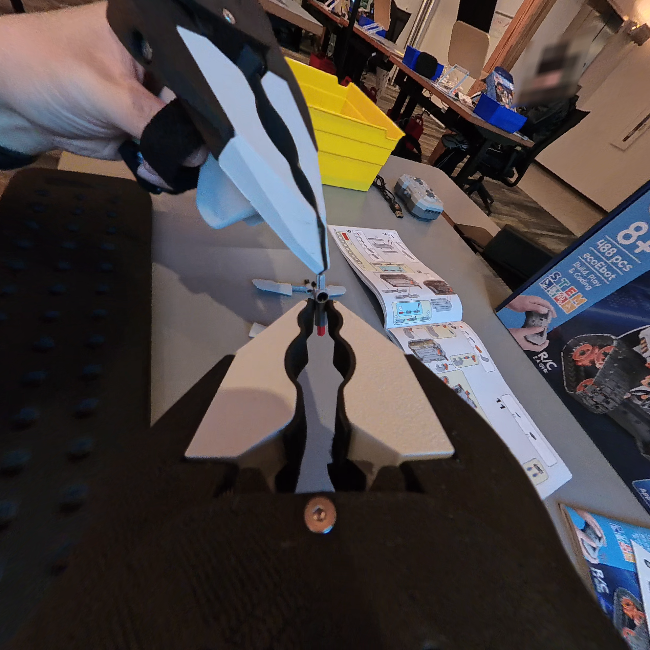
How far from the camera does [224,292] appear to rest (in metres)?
0.253

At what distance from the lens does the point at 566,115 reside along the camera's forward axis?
2163 millimetres

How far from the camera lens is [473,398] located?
0.274 m

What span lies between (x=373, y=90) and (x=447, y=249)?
12.942 ft

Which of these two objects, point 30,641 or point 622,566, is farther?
point 622,566

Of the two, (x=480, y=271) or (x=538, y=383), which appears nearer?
(x=538, y=383)

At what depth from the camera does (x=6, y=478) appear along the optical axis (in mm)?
122

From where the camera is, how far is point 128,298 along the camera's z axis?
19.7cm

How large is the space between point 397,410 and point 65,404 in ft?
0.572

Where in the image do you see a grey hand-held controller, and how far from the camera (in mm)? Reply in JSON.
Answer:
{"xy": [418, 197], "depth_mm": 478}

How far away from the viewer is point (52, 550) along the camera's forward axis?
0.375 ft

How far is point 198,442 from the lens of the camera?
67mm

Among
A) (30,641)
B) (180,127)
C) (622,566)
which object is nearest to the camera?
(30,641)

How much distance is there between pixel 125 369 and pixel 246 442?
14.6cm

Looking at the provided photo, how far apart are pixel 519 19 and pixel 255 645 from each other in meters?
3.979

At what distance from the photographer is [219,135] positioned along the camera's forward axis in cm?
10.4

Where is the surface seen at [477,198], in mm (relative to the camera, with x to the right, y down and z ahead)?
(1767, -1461, 3159)

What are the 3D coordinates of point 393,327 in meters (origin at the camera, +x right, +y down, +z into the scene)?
(0.075, 0.003, 0.296)
